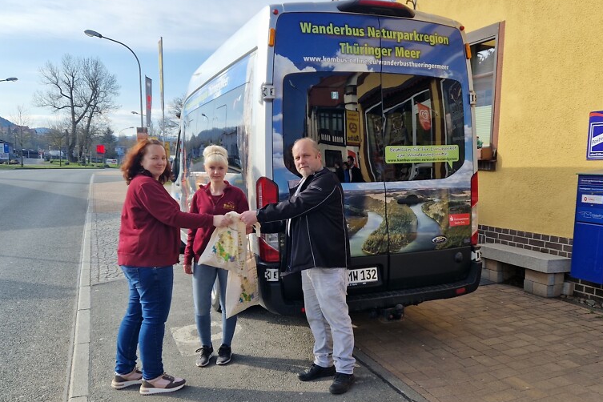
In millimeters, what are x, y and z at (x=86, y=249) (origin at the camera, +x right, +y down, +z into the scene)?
(-3868, 869, 8145)

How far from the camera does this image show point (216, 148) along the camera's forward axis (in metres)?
3.52

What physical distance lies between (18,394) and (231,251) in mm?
1806

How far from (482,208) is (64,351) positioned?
5411 mm

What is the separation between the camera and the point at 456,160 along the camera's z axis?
3.88 m

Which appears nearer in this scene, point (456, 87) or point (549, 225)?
point (456, 87)

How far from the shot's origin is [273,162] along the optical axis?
3.28m

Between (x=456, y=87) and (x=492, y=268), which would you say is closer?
(x=456, y=87)

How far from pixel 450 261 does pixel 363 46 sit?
6.29 ft

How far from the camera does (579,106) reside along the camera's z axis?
16.5ft

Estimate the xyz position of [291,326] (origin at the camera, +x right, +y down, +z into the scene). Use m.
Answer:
(-0.09, 1.24, 4.47)

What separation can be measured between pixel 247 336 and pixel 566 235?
382 cm

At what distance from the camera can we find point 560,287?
528 cm

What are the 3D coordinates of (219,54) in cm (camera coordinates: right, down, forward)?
(-84, -150, 464)

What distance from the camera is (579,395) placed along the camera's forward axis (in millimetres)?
3133

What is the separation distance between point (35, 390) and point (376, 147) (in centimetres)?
311

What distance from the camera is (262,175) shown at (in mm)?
3308

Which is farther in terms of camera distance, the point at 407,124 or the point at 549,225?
the point at 549,225

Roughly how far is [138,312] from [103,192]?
1824 centimetres

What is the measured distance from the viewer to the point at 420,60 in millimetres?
3677

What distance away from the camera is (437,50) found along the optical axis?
3.76 meters

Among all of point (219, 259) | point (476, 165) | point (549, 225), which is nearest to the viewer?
point (219, 259)

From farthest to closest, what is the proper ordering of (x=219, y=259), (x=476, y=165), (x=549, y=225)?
(x=549, y=225)
(x=476, y=165)
(x=219, y=259)
